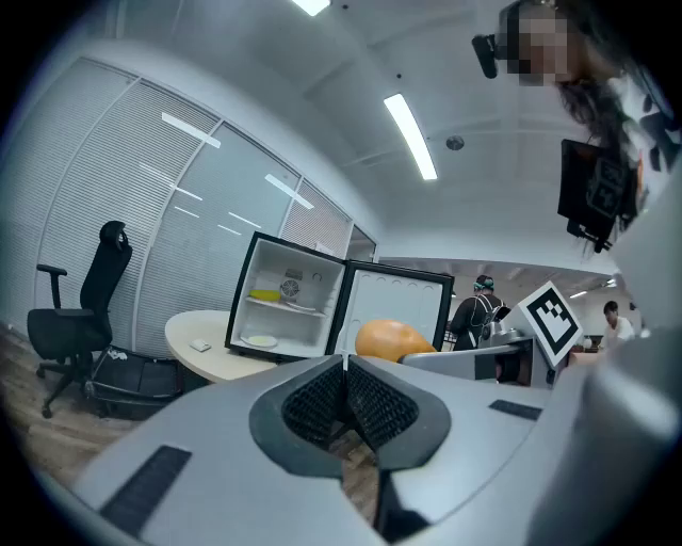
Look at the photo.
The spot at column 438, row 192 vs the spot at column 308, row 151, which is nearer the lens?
the spot at column 308, row 151
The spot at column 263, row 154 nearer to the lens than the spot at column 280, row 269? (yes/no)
no
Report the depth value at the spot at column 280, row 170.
1.57 m
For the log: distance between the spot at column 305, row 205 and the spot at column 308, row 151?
0.77 m
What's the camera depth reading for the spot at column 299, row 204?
1.81 m
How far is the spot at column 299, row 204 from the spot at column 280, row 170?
0.45 m
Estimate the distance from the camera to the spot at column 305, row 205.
1.87 m
